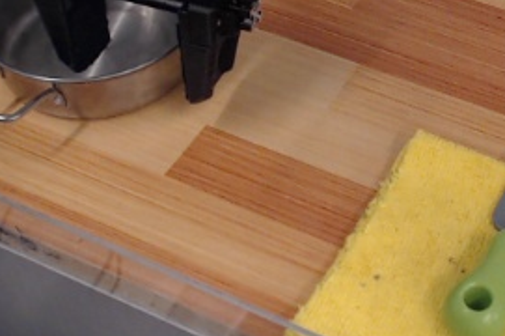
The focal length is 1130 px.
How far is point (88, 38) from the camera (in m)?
0.467
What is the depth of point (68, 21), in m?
0.448
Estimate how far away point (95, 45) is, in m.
0.475
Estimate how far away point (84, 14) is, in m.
0.459
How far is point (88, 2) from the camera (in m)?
0.460
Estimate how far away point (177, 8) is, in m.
0.434
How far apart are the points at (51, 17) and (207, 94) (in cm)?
6.9
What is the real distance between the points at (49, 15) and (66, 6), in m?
0.009
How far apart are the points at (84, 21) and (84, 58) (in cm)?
1.7
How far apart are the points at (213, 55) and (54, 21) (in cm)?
6.8
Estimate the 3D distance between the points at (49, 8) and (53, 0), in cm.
0.5
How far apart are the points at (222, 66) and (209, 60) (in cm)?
3.1
